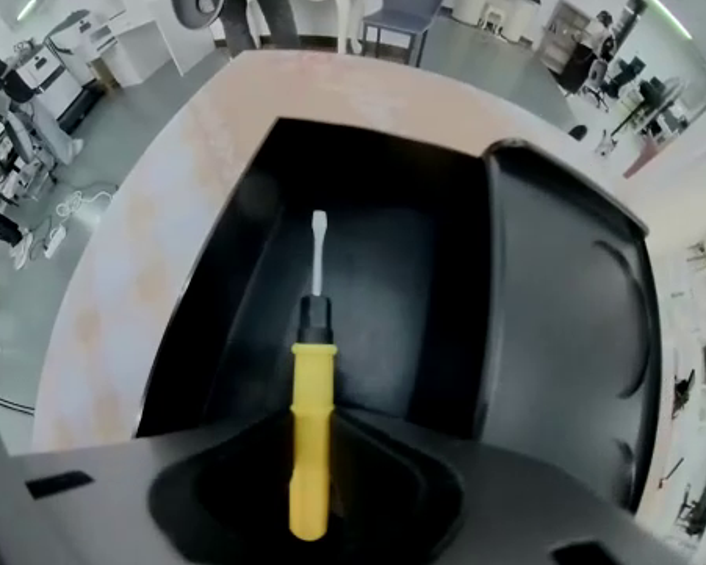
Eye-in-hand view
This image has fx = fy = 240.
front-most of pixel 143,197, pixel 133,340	pixel 133,340
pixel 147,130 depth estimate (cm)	131.0
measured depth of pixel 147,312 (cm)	14.0
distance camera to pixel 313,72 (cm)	24.5
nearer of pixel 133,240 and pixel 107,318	pixel 107,318
